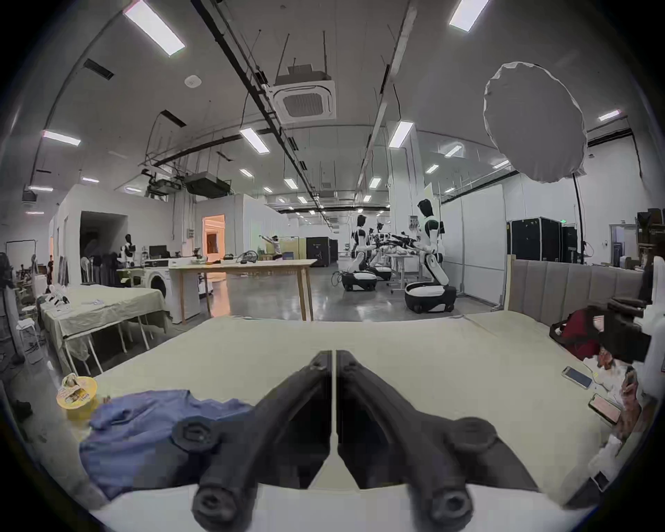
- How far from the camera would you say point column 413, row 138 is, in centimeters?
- 540.7 cm
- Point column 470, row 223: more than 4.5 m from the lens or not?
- no
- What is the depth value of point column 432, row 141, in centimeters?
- 582.0 cm
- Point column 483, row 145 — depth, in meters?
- 5.370 m
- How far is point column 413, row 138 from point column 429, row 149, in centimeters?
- 116.0 cm
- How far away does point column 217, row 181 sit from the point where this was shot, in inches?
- 230.3 in
